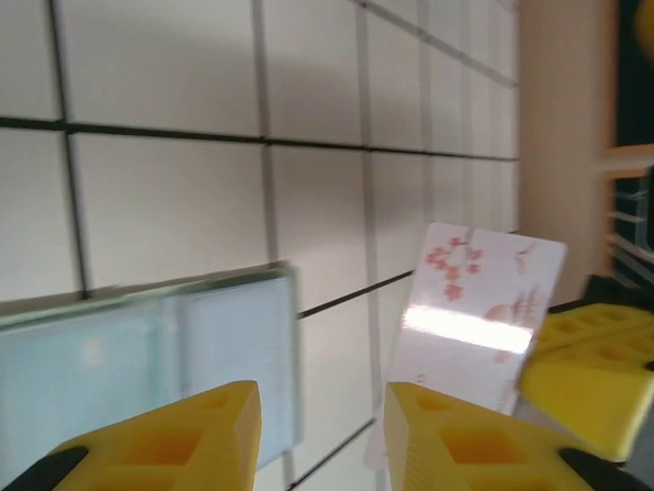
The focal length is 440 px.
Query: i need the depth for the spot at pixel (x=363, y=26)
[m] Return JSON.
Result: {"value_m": 0.297}
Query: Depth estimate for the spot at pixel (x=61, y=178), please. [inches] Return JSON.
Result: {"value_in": 5.9}
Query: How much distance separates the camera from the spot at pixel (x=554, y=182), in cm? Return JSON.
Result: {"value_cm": 63.0}
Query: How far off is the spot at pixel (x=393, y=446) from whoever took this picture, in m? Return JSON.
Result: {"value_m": 0.086}
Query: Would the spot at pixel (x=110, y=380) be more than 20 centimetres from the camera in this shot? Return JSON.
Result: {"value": false}
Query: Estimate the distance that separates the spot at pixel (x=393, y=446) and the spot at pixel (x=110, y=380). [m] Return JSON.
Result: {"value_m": 0.121}
